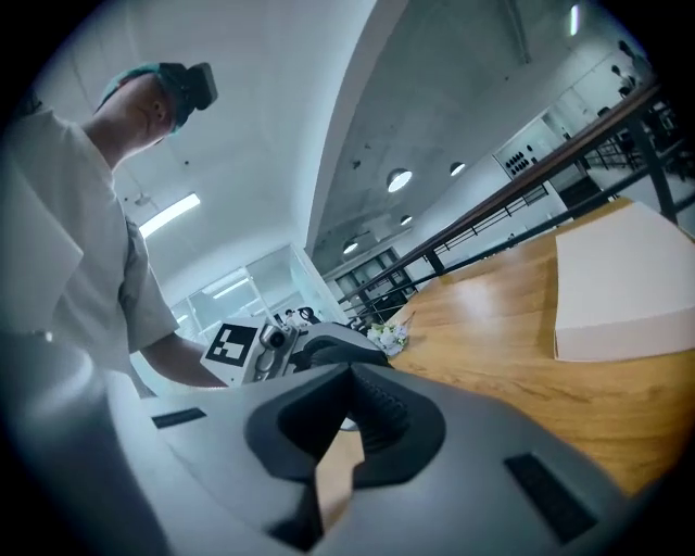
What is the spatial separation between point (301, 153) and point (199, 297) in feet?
8.604

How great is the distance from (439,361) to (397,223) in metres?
5.610

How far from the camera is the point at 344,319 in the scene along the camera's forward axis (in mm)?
2648

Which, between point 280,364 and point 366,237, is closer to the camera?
point 280,364

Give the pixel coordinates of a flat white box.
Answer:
(619, 288)

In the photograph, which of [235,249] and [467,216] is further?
[235,249]

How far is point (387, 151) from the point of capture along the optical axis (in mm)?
2879

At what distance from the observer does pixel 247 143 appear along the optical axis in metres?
1.595

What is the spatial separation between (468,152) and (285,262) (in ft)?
18.399

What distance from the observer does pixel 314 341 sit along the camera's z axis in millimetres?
187

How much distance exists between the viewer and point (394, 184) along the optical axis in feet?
8.003

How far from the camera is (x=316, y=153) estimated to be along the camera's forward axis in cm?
129.0

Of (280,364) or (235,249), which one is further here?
(235,249)

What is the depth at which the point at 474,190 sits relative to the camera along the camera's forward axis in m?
3.758

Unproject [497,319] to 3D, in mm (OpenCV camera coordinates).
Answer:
(321, 83, 280)

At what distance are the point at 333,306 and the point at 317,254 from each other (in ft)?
7.954

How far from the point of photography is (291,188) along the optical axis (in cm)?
207.2

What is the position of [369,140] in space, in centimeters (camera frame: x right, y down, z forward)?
(36.5, -258.6, 245.1)
